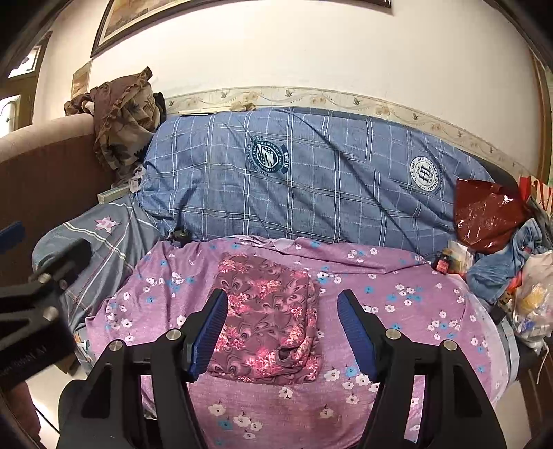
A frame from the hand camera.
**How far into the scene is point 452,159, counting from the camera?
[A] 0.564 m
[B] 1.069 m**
A

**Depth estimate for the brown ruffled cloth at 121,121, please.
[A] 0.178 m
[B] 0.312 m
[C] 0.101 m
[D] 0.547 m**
D

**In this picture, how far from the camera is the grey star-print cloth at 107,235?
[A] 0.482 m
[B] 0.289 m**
A

